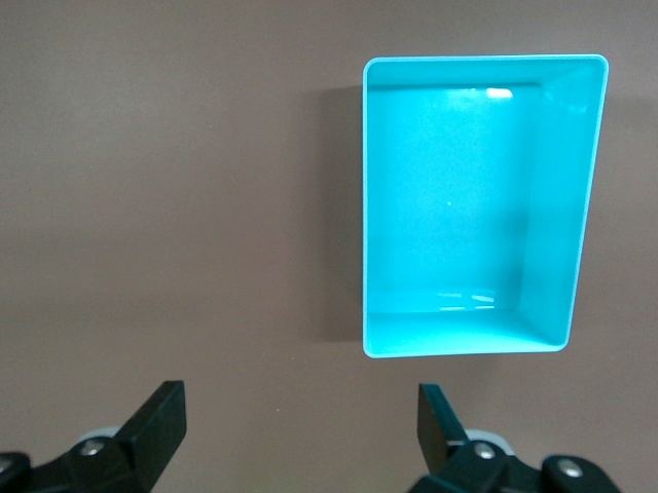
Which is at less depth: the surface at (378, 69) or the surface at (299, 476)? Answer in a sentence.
Between the surface at (299, 476) and the surface at (378, 69), the nearer to the camera turns out to be the surface at (378, 69).
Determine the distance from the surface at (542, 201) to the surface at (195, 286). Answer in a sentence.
A string stretched from the surface at (542, 201) to the surface at (195, 286) would measure 46.0 cm.
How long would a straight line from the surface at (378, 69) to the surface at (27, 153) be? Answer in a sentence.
The real-world distance between the surface at (378, 69) and the surface at (27, 153) is approximately 43.6 cm.
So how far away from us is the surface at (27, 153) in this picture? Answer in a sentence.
The camera's distance to the surface at (27, 153) comes out to 48.5 cm.
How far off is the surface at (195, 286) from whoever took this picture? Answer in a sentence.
The camera's distance to the surface at (195, 286) comes out to 53.5 cm.
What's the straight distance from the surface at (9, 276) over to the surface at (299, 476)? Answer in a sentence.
A straight line from the surface at (9, 276) to the surface at (299, 476) would be 50.6 cm long.
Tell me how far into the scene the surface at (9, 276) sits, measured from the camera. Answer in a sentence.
The camera sees the surface at (9, 276) at a depth of 52.4 cm.
